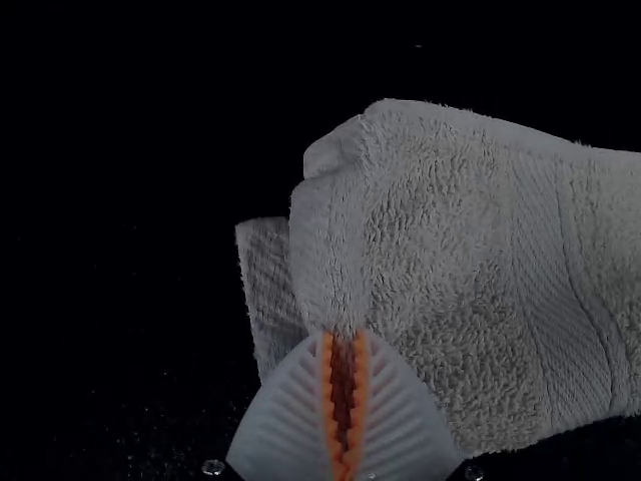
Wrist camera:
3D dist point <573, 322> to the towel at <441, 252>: 46 mm
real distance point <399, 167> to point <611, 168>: 70 mm
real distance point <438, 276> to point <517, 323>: 28 mm
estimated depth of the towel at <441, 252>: 153 mm
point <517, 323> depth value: 152 mm
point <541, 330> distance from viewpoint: 151 mm
